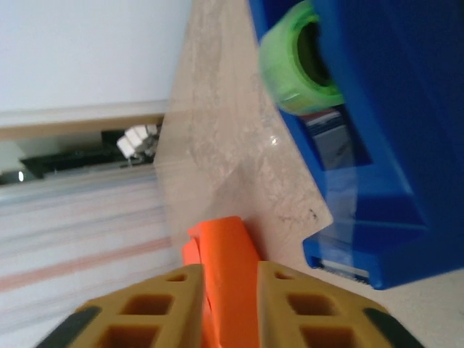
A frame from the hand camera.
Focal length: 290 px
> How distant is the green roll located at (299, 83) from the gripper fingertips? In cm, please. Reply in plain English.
The gap is 7.2 cm.
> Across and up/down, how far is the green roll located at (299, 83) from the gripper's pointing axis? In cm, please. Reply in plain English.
Move the gripper 2.4 cm to the right and 5.4 cm up.
